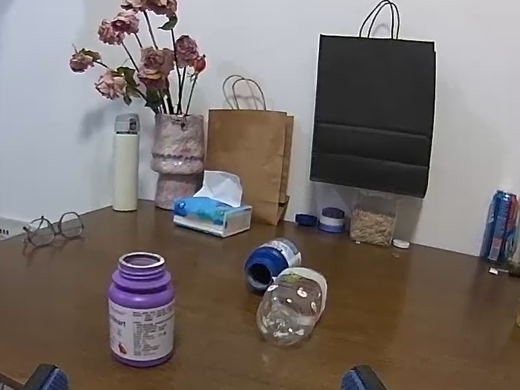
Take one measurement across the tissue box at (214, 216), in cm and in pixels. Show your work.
Actual size ≈ 16.3 cm
Endpoints: (174, 210), (250, 223)
Size in pixels = √((250 - 174)² + (223 - 210)²) = 77 px
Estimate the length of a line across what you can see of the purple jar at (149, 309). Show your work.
Actual size ≈ 6.0 cm
Endpoints: (108, 309), (173, 309)
Size in pixels = 173 - 108 = 65 px
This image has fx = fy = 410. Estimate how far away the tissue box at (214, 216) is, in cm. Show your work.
Depth = focal length · actual size / size in pixels = 410 · 16.3 / 77 = 86.8 cm
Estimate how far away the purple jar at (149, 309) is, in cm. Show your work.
Depth = focal length · actual size / size in pixels = 410 · 6.0 / 65 = 37.8 cm
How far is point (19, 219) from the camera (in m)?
1.422
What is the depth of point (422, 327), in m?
0.482
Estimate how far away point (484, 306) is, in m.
0.544
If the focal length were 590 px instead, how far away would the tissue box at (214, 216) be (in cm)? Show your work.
Depth = focal length · actual size / size in pixels = 590 · 16.3 / 77 = 124.9 cm
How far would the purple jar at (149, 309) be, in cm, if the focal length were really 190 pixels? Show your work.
Depth = focal length · actual size / size in pixels = 190 · 6.0 / 65 = 17.5 cm
